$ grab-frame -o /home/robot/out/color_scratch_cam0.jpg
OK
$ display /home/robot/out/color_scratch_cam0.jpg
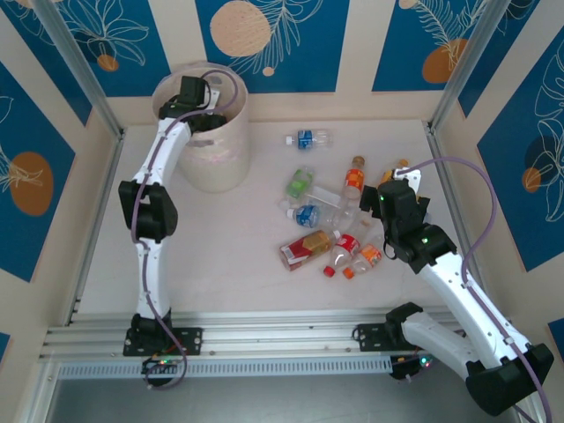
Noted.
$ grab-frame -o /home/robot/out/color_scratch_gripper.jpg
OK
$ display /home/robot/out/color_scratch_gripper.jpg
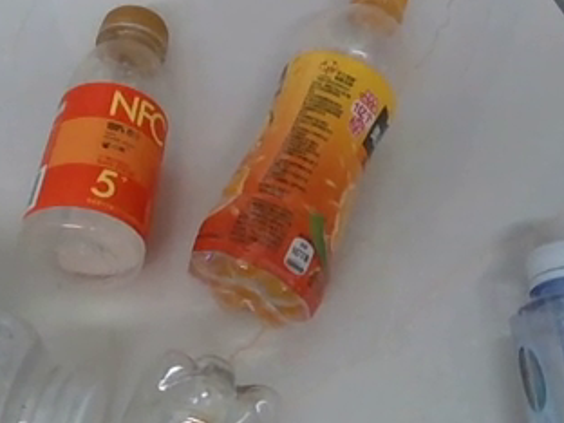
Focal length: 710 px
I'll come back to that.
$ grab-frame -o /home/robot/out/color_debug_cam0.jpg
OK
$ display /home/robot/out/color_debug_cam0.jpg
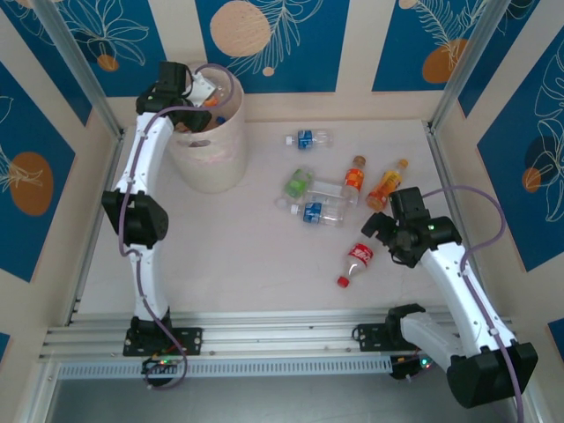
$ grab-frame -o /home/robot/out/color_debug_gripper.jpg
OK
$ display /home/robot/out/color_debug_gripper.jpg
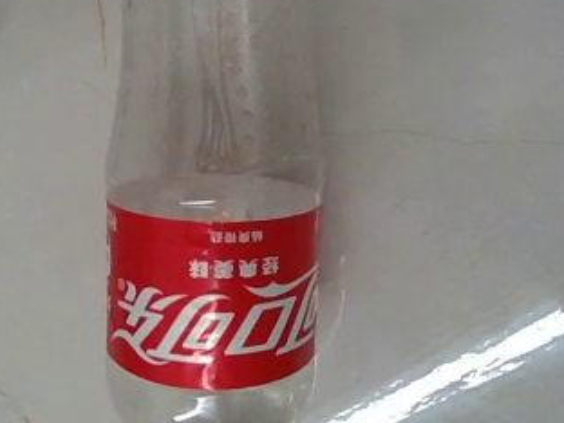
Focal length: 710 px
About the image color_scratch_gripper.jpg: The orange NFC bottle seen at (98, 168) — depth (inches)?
12.6 inches.
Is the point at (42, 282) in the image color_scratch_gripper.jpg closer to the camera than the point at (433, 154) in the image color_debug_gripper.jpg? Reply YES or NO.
NO.
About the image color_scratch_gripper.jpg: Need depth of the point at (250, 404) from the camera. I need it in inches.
11.6 inches.
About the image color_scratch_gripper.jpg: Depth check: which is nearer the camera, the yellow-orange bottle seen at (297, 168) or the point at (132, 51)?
The yellow-orange bottle seen at (297, 168).
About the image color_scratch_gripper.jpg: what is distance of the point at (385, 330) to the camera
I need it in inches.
13.8 inches.
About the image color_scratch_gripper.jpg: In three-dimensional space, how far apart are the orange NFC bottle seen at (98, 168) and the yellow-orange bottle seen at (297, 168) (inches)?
3.6 inches.
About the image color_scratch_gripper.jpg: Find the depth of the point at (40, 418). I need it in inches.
10.6 inches.
